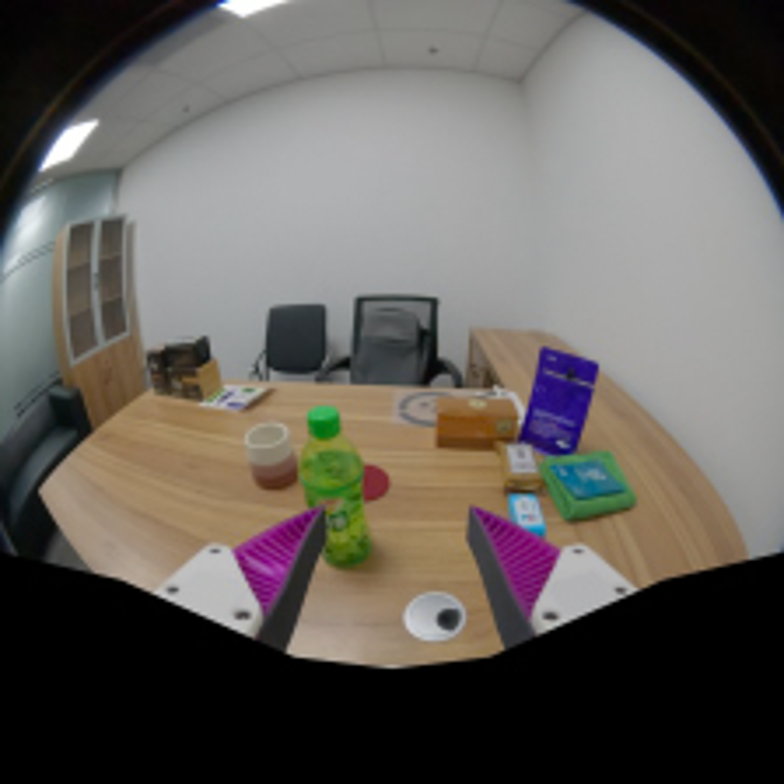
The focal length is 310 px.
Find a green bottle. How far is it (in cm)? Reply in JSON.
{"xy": [334, 495], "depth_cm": 28.0}
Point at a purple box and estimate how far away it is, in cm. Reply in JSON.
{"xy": [561, 397], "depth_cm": 49.4}
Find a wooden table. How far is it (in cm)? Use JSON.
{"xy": [159, 467], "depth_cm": 45.7}
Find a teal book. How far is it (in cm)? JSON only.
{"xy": [586, 491], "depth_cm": 37.5}
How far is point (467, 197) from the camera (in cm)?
148.7
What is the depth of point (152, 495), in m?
0.385
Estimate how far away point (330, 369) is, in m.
1.416
